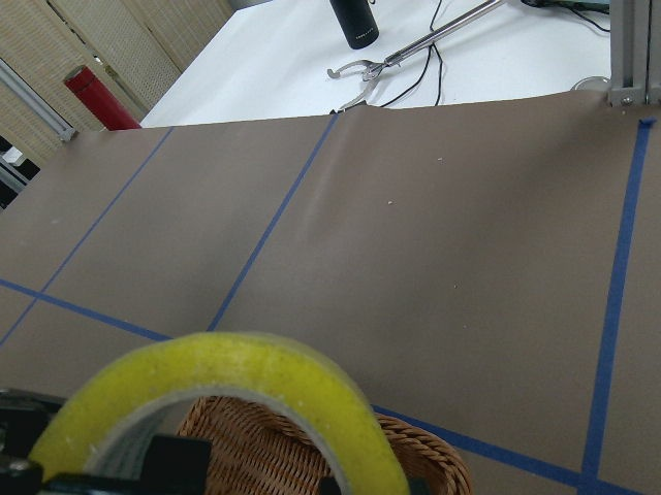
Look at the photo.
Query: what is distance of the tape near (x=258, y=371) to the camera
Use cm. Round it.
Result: 13 centimetres.
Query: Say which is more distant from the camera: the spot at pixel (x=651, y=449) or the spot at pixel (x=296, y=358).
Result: The spot at pixel (x=651, y=449).
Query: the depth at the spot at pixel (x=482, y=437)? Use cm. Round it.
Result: 36 centimetres.
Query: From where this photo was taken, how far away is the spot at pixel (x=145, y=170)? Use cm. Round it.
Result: 89 centimetres.
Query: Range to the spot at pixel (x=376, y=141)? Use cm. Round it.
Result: 63 centimetres.
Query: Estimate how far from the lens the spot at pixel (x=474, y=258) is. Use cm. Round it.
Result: 46 centimetres.
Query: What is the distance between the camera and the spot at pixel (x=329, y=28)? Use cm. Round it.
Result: 113 centimetres.
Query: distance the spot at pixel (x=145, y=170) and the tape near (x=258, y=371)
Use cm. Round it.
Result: 84 centimetres.
